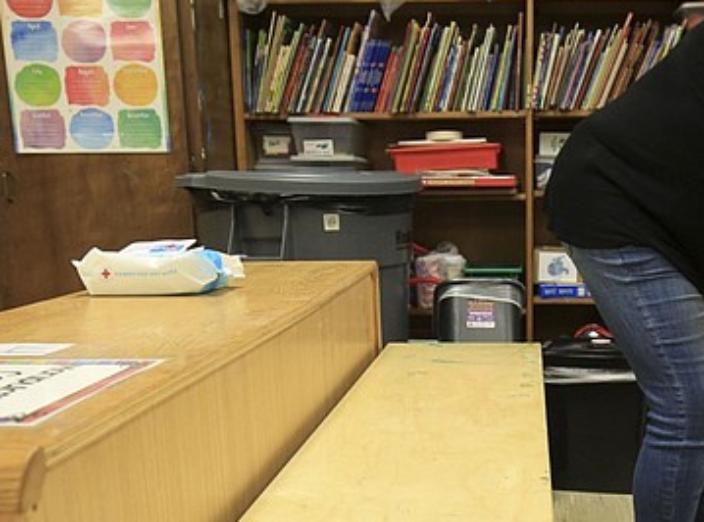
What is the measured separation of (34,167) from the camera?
278 centimetres

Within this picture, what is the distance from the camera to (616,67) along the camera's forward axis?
2.98 metres

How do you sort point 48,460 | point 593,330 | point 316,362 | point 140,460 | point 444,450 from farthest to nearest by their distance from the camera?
point 593,330 → point 316,362 → point 444,450 → point 140,460 → point 48,460

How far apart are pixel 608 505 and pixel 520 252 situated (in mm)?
1112

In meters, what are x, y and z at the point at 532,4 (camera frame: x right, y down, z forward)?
(0.57, -0.79, 2.90)

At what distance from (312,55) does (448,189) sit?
624 millimetres

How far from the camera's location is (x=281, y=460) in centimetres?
129

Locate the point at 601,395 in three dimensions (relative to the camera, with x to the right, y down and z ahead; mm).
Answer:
(720, 389, 2546)

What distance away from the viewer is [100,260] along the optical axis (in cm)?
153

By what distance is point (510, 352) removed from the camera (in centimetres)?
201

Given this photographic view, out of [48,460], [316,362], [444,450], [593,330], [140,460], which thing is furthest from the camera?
[593,330]

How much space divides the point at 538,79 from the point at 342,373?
64.6 inches

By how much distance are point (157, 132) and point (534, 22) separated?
4.27 feet

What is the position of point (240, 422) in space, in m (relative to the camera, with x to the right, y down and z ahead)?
(-0.14, 0.20, 1.11)

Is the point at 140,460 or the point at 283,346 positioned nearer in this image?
the point at 140,460

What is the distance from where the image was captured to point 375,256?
2.60m

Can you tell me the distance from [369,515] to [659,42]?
2390 mm

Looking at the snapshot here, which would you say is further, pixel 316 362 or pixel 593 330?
pixel 593 330

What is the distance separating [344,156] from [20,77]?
1.00 m

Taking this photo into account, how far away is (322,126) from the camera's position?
9.81 feet

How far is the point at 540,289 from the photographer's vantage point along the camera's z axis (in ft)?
9.94

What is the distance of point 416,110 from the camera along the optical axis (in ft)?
9.98

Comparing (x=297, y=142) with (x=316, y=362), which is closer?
(x=316, y=362)
